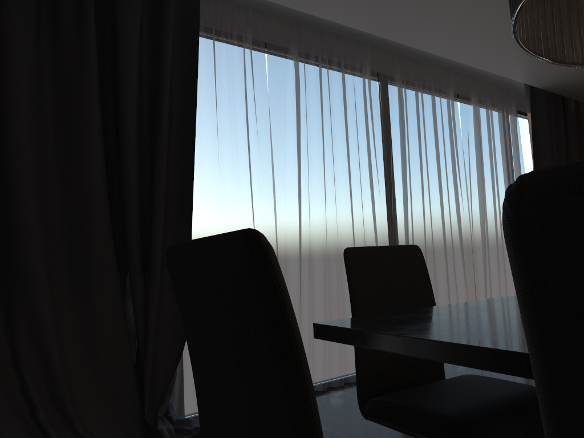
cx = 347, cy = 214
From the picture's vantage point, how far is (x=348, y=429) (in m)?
2.73

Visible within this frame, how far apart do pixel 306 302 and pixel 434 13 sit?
2138mm

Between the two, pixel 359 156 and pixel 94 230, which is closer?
pixel 94 230

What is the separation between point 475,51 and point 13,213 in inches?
130

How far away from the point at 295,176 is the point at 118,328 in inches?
59.5

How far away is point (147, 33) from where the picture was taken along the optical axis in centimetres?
287

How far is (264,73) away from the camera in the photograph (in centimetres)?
350

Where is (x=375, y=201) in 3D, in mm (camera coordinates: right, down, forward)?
(230, -105, 4074)

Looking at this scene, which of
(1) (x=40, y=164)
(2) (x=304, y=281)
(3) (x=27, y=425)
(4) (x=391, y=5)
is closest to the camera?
(3) (x=27, y=425)

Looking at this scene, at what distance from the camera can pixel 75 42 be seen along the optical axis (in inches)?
100

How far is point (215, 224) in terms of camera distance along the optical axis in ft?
10.2

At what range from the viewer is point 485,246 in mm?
4882

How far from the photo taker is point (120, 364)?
259 centimetres

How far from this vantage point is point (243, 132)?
3315 millimetres

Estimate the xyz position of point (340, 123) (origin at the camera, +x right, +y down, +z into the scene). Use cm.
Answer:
(-5, -70, 389)

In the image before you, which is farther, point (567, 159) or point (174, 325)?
point (567, 159)

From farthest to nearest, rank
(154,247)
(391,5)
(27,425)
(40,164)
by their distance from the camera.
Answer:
1. (391,5)
2. (154,247)
3. (40,164)
4. (27,425)

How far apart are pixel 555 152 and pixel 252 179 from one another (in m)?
3.44

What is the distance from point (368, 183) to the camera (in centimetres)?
400

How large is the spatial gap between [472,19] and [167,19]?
1973 mm

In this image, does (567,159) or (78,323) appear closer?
(78,323)

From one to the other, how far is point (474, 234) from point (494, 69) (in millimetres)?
1559

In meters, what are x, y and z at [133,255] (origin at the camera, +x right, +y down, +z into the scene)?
(-1.13, 0.22, 2.66)
